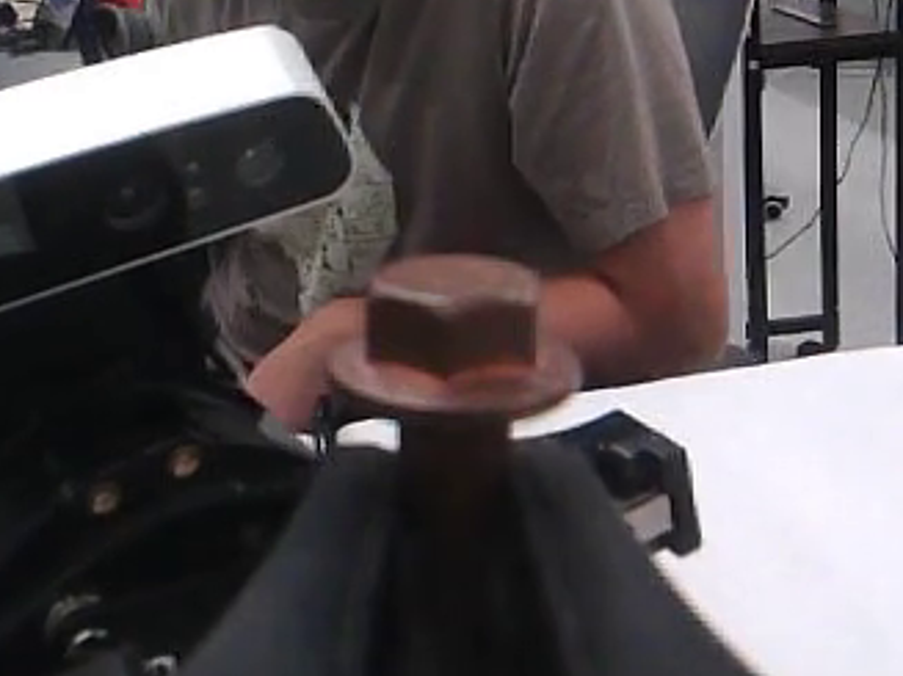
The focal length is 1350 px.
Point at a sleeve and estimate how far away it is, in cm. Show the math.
Position in the image: (603, 111)
Opposite edges: (510, 90), (683, 52)
Size in the image = sqrt((683 - 510)**2 + (90 - 52)**2) = 177 px
Real size ~ 10.8 cm
Depth = focal length * real size / size in the image = 1350 * 10.8 / 177 = 82.4 cm
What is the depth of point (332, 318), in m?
0.77
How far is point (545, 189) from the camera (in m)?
0.80
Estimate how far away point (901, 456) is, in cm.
66.5
